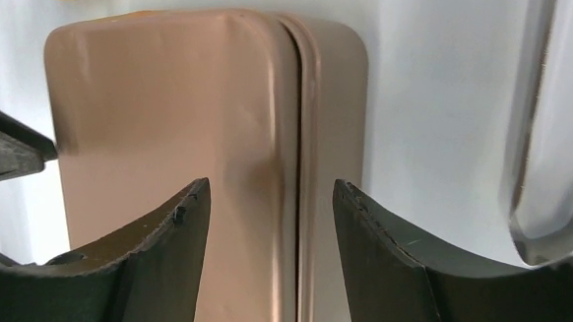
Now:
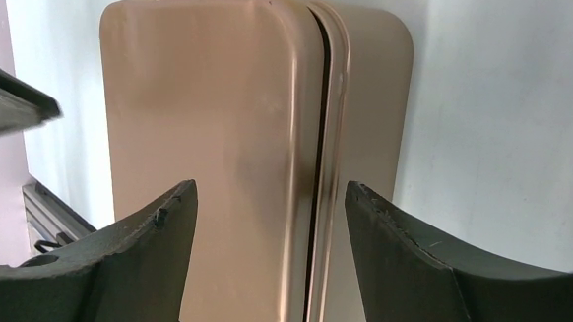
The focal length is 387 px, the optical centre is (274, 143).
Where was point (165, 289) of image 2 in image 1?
on the gripper
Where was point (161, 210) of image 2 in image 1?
on the gripper
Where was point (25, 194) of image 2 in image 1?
out of view
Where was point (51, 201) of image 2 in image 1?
out of view
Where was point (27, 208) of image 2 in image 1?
out of view
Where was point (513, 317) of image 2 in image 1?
on the gripper
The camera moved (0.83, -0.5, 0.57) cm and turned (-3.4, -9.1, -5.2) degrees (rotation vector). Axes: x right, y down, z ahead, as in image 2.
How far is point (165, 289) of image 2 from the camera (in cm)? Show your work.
In image 1: it moves with the camera, so can't triangulate
Depth ≈ 10.7 cm
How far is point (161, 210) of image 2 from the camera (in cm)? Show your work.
In image 1: it moves with the camera, so can't triangulate
Depth ≈ 10.9 cm
